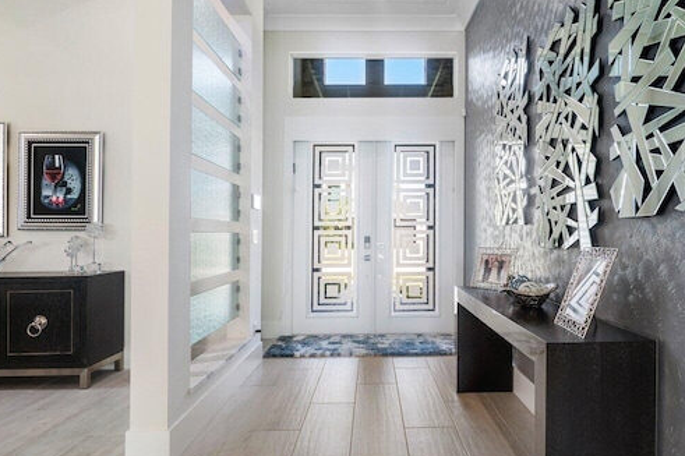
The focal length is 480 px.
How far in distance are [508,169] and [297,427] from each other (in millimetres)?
2195

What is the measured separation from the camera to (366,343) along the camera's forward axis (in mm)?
4648

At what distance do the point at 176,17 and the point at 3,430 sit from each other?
8.09 ft

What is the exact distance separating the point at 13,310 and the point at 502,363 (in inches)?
136

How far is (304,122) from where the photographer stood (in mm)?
5097

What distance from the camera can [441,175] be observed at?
5103 millimetres

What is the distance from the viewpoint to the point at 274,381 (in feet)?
11.8

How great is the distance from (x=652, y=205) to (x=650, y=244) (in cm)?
15

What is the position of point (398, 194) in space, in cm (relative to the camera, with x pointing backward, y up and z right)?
(-514, 36, 61)

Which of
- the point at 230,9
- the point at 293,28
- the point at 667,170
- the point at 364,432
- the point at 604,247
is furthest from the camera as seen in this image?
the point at 293,28

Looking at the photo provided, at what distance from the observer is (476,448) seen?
7.77ft

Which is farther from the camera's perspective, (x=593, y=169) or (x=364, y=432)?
(x=364, y=432)

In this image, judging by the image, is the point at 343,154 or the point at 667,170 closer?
the point at 667,170

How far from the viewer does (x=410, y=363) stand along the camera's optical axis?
4038 mm

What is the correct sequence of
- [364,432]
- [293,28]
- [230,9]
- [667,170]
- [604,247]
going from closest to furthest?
[667,170]
[604,247]
[364,432]
[230,9]
[293,28]

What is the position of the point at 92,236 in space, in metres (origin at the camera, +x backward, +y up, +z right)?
(-3.88, -0.07, -1.95)

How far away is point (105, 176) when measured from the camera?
3.96 metres

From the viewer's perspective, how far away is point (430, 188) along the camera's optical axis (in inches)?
202

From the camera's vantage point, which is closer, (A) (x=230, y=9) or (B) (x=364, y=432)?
(B) (x=364, y=432)

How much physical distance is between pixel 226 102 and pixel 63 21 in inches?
64.9

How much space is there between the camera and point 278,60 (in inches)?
203

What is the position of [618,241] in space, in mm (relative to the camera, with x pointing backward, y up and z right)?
(-1869, -57, 1125)

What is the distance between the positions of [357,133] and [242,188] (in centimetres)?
169
